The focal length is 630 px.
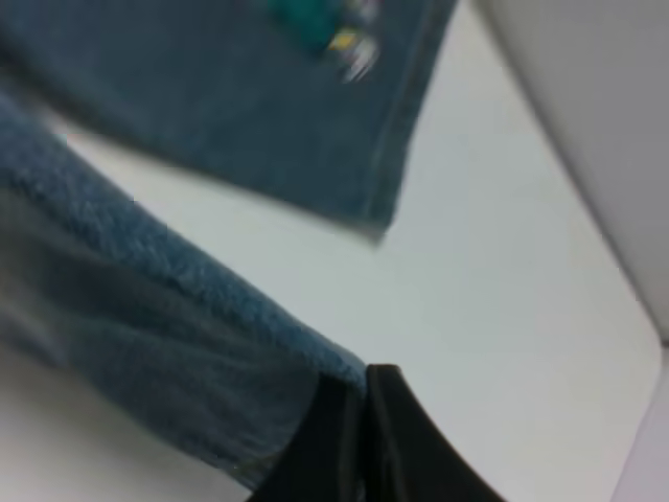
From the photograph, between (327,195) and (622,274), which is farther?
(622,274)

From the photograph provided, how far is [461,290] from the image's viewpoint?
36.0 centimetres

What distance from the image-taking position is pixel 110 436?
0.780 feet

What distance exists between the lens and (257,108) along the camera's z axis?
0.282 meters

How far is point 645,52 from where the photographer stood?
363 mm

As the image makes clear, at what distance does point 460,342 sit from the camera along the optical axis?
1.171 ft

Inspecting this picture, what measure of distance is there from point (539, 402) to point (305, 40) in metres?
0.256

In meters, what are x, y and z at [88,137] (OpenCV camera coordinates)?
(-0.093, -0.043, 0.241)

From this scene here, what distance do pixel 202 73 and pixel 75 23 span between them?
0.051m

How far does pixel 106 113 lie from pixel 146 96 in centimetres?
1.8

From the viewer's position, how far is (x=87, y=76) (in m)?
0.238

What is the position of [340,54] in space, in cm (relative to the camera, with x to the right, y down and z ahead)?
(0.2, -9.6, 31.3)

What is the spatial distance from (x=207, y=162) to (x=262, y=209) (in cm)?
3.3

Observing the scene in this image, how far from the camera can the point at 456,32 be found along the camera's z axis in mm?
369

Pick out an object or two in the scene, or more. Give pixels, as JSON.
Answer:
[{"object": "hem", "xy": [209, 345]}]

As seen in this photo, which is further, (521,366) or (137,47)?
(521,366)

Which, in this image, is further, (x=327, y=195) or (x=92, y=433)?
(x=327, y=195)

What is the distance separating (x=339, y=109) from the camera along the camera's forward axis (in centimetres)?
31.1
